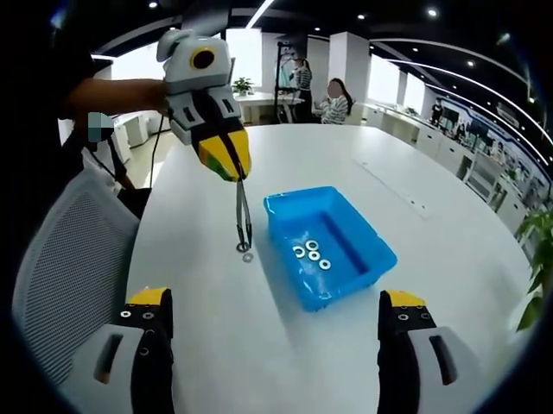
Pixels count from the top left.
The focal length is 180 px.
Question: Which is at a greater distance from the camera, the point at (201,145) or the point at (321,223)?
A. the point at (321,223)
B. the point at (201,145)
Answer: A

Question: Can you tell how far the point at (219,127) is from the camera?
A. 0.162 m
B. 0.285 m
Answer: A

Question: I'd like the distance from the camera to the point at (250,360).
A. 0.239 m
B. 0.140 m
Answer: B

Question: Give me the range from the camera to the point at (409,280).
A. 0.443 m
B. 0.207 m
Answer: B

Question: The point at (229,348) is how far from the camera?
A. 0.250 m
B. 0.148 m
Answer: B

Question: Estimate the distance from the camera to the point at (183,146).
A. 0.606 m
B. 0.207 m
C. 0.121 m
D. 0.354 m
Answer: A

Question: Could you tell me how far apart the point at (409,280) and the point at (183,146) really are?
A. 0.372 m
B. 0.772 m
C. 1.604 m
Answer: B

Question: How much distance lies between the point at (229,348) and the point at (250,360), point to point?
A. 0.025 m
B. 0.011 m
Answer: A

